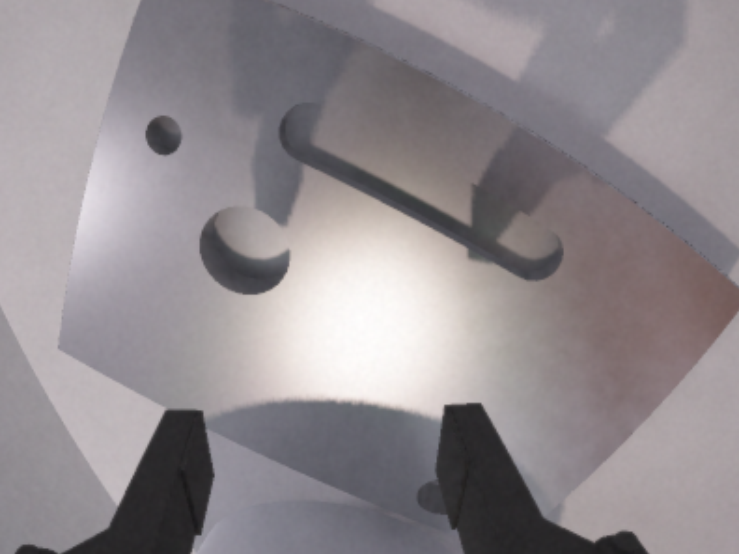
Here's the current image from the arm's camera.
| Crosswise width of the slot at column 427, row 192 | 1.8 cm |
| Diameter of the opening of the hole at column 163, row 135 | 1.3 cm |
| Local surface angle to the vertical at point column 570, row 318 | 90° |
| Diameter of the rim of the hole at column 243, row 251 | 3.0 cm |
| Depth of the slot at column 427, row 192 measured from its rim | 0.7 cm |
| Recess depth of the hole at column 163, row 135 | 0.9 cm |
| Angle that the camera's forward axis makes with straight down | 25° |
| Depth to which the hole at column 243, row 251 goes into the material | 1.3 cm |
